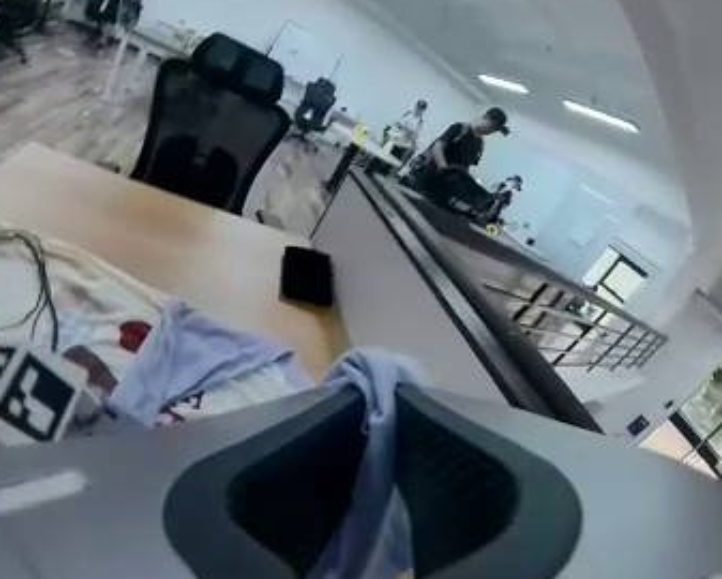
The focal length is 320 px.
1. What's the range from the camera to the blue cloth near <367, 487>?
109 millimetres.
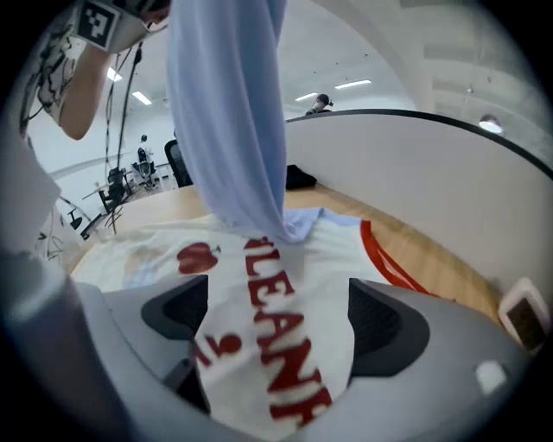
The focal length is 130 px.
2. What's the range from the camera to point <260, 249>?
178 millimetres.
